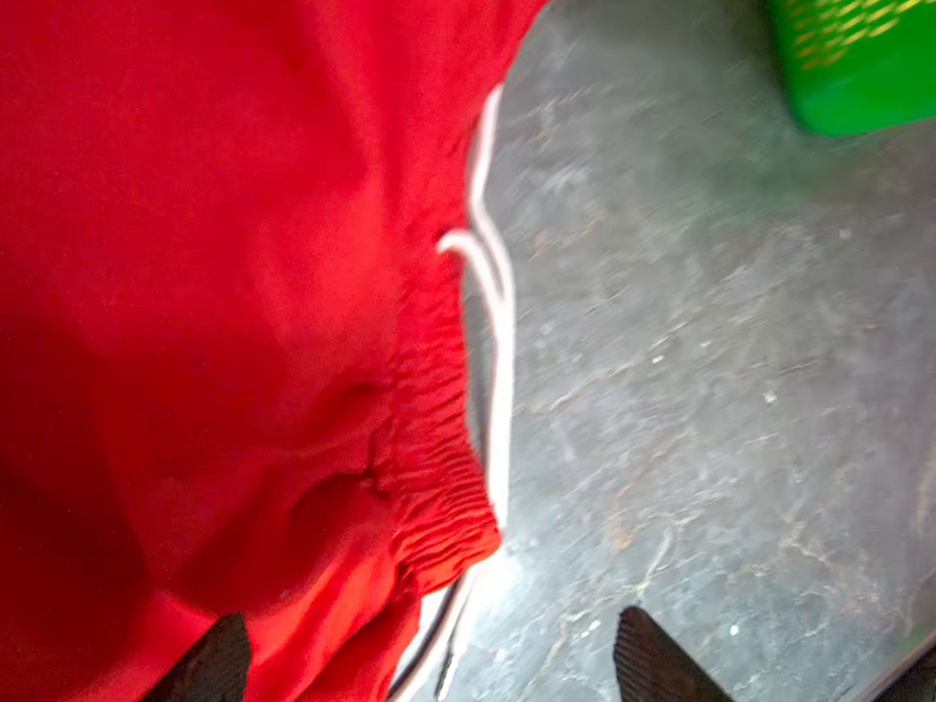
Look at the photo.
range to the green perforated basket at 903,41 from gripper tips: 0.343 meters
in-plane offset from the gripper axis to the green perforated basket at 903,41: Right by 0.240 meters and up by 0.121 meters
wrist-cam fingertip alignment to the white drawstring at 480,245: Right by 0.023 meters and up by 0.044 meters
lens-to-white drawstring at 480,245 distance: 0.194 meters
